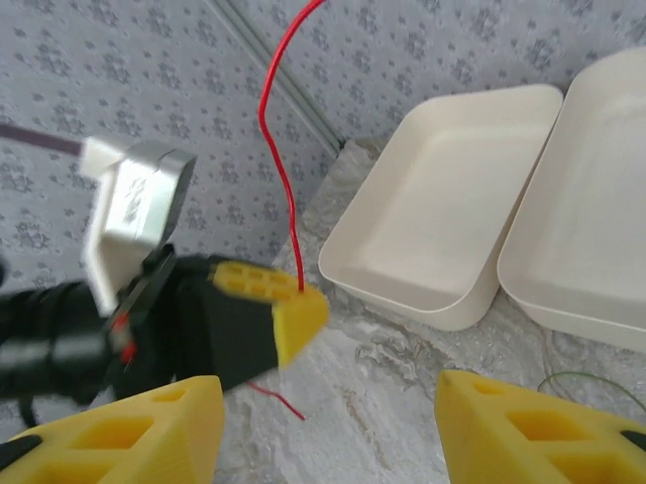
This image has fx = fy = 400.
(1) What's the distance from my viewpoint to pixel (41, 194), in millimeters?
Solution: Depth: 592 millimeters.
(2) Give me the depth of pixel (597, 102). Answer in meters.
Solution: About 0.518 meters from the camera.
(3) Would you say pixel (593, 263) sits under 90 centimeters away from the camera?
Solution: Yes
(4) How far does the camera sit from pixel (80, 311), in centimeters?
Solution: That's 18.7 centimeters.
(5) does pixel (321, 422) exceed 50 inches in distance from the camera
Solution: No
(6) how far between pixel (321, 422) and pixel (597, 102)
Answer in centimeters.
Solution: I'd say 56.3 centimeters.
